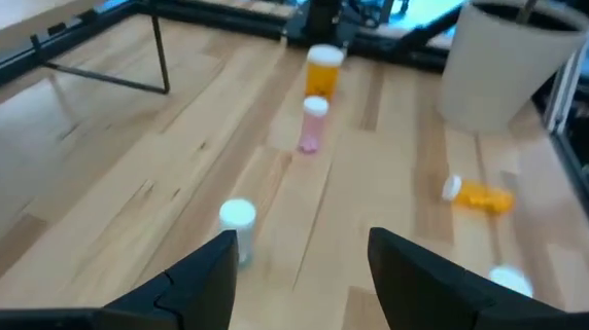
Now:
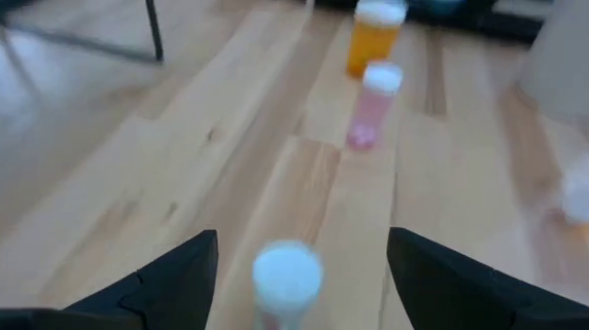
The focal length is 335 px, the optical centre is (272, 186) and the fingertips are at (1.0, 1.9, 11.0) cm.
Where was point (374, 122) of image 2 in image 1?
[316, 135]
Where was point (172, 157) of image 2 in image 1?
[175, 160]
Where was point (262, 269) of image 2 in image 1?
[225, 211]
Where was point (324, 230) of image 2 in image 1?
[274, 207]
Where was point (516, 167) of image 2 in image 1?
[417, 164]
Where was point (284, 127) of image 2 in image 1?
[255, 139]
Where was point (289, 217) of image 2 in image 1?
[251, 197]
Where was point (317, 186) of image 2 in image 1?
[273, 178]
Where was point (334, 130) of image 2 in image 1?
[291, 140]
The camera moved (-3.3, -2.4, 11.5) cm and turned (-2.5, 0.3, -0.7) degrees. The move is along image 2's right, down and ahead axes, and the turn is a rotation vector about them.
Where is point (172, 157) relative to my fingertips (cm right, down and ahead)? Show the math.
Match in image 1: (175, 160)
Lens distortion: small
Without the rotation = (175, 160) rotated by (2.5, -0.3, 0.7) degrees = (173, 144)
Shift in y = 144 − 157 = -13 px
Pixels from centre = 144 − 186 = -42 px
Depth = (focal length × move down − pixels from centre × move ahead) / shift = (335 × (-2.4) − (-42) × 11.5) / (-13) = (-804 − (-483)) / (-13) = -321 / (-13) = 24.7 cm
Right of the camera = (x − centre x) × depth / focal length = (172 − 272) × 24.7 / 335 = -7.4 cm
Down from the camera = (y − centre y) × depth / focal length = (157 − 186) × 24.7 / 335 = -2.1 cm
Offset = (right, down, depth) − fingertips = (-7.4, -2.1, 24.7) − (1.0, 1.9, 11.0) = (-8.4, -4.0, 13.7) cm
Between the fingers? no
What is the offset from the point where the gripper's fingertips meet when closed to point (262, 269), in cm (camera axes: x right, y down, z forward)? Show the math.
Match in image 1: (225, 211)
Lens distortion: small
Without the rotation = (225, 211) rotated by (2.5, -0.3, 0.7) degrees = (223, 196)
Shift in y = 196 − 269 = -73 px
Pixels from centre = 196 − 186 = 10 px
Depth = (focal length × move down − pixels from centre × move ahead) / shift = (335 × (-2.4) − 10 × 11.5) / (-73) = (-804 − 115) / (-73) = -919 / (-73) = 12.6 cm
Right of the camera = (x − centre x) × depth / focal length = (262 − 272) × 12.6 / 335 = -0.4 cm
Down from the camera = (y − centre y) × depth / focal length = (269 − 186) × 12.6 / 335 = 3.1 cm
Offset = (right, down, depth) − fingertips = (-0.4, 3.1, 12.6) − (1.0, 1.9, 11.0) = (-1.4, 1.2, 1.6) cm
Between the fingers? maybe
